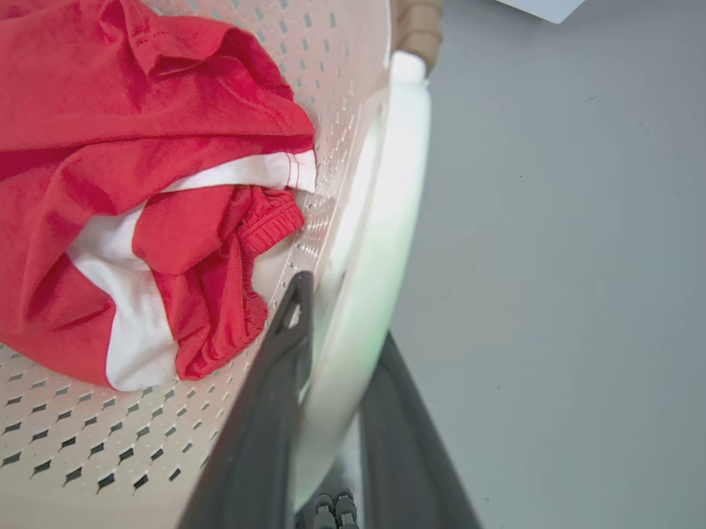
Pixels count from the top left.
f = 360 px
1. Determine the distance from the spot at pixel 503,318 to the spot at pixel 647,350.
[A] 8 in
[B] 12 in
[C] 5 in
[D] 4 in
A
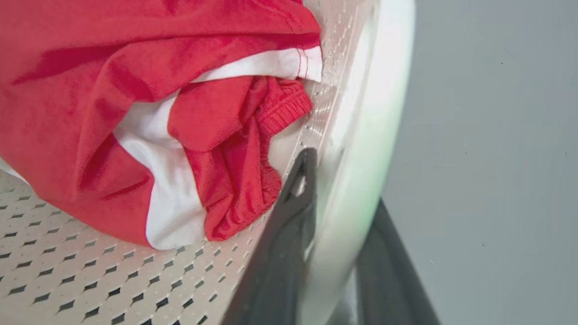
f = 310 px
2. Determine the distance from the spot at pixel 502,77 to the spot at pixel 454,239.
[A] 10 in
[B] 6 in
A
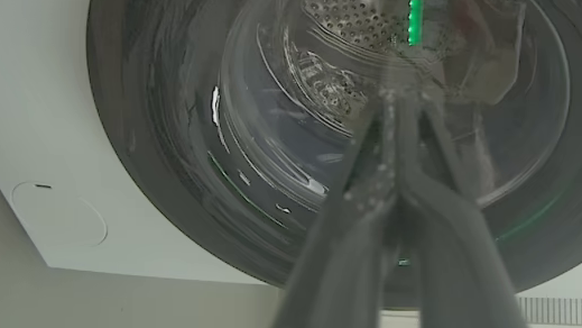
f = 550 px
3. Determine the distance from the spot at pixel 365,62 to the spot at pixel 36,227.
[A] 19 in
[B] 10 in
A
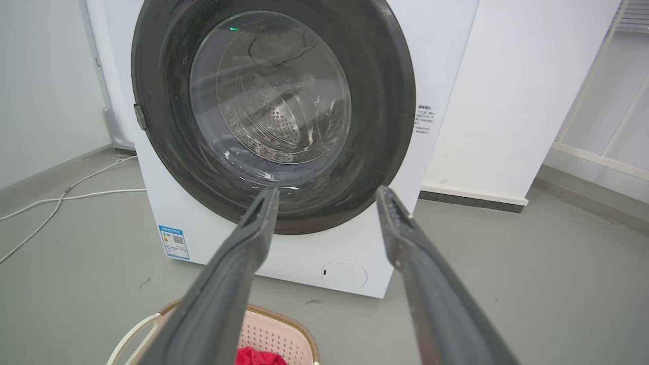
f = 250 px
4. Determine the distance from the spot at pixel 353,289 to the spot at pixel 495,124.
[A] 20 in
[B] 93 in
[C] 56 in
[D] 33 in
D
